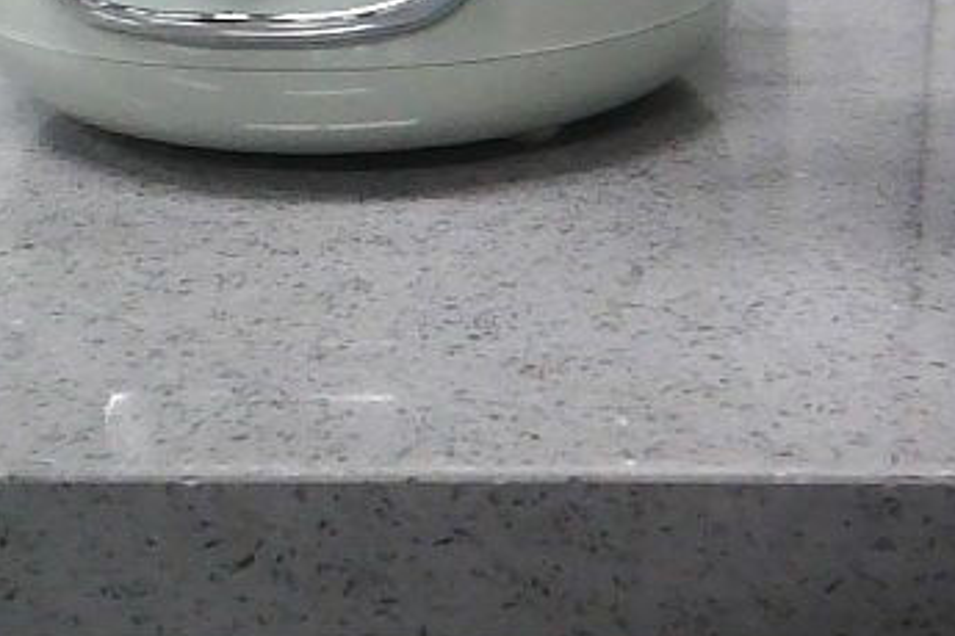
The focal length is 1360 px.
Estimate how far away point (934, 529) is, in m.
0.25
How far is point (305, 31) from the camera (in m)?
0.35
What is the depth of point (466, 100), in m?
0.36
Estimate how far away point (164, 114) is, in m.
0.36
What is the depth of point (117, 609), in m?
0.26
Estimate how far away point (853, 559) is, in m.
0.26
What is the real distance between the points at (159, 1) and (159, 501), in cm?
14.2
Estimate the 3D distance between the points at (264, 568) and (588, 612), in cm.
6.2
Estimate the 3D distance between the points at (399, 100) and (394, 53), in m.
0.01
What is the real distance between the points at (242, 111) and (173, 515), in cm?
13.4
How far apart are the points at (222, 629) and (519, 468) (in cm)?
6.8
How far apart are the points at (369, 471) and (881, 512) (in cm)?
9.5
